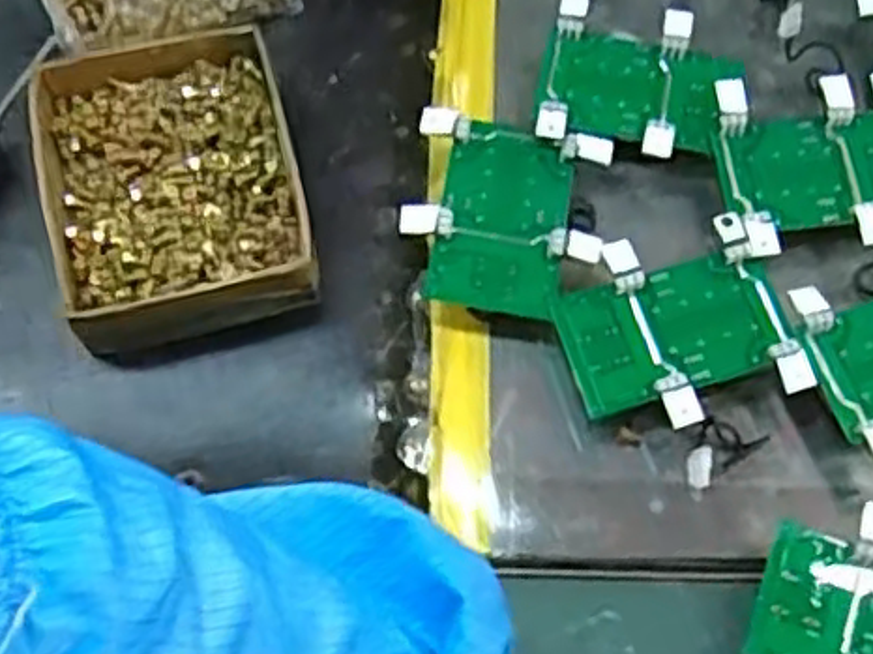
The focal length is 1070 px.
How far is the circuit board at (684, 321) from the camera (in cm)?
56.6
